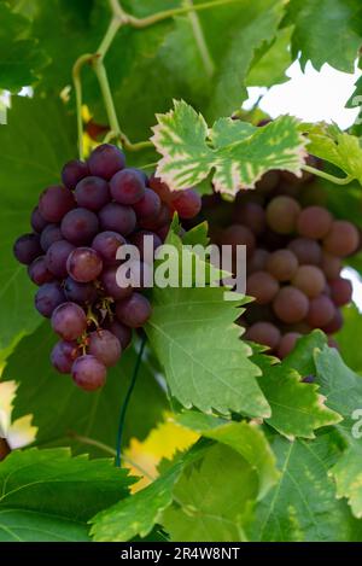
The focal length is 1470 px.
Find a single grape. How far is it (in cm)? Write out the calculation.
Pixel: (104, 346)
Edge pixels: (93, 332), (116, 362)
Apparent size = √((116 - 93)² + (362 - 332)²) = 38 px
Physical size ≈ 2.1 cm
Depth = focal length · physical size / apparent size = 1470 · 2.1 / 38 = 81.2 cm
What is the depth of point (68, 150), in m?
1.009
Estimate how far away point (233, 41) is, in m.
1.043
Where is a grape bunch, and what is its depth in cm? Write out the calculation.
Pixel: (93, 260)
Edge pixels: (74, 380), (117, 149)
Apparent size = √((117 - 74)² + (380 - 149)²) = 235 px
Physical size ≈ 13.2 cm
Depth = focal length · physical size / apparent size = 1470 · 13.2 / 235 = 82.6 cm
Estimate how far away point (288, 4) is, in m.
0.979
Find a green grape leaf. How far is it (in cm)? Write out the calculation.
Pixel: (204, 346)
Edge pixels: (168, 238), (238, 412)
Apparent size = √((238 - 168)² + (412 - 238)²) = 188 px
Physical size ≈ 10.2 cm
Depth = focal length · physical size / apparent size = 1470 · 10.2 / 188 = 79.8 cm
